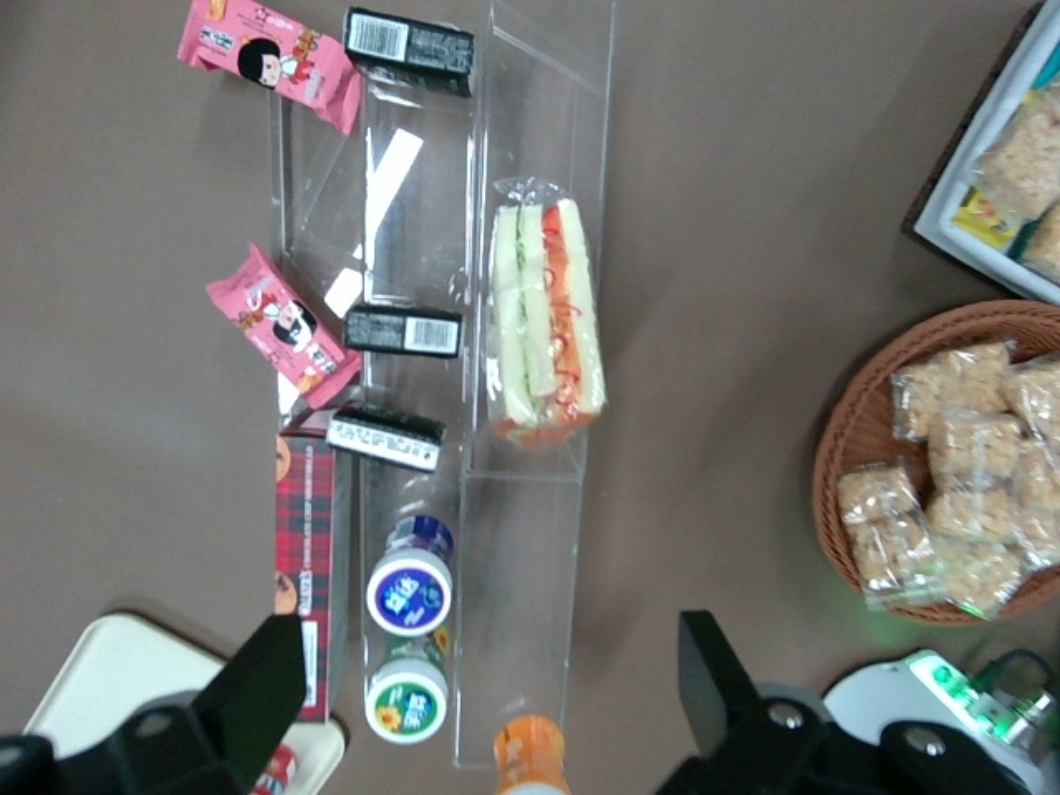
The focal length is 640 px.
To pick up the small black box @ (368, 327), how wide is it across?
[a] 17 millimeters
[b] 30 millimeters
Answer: [b]
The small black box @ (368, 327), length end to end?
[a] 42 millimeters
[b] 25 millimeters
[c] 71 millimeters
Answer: [c]
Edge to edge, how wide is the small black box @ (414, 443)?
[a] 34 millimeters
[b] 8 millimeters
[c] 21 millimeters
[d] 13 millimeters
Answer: [a]
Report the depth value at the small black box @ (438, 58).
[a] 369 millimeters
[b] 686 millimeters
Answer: [a]
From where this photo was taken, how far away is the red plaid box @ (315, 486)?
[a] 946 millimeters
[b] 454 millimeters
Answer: [b]
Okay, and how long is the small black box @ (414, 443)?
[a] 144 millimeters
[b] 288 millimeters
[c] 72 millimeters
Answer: [c]
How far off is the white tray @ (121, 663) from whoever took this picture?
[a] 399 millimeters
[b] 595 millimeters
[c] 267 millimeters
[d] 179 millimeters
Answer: [b]
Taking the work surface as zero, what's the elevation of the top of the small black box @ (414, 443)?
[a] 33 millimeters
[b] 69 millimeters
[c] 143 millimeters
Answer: [c]
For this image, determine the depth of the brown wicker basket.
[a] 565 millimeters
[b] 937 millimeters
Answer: [a]
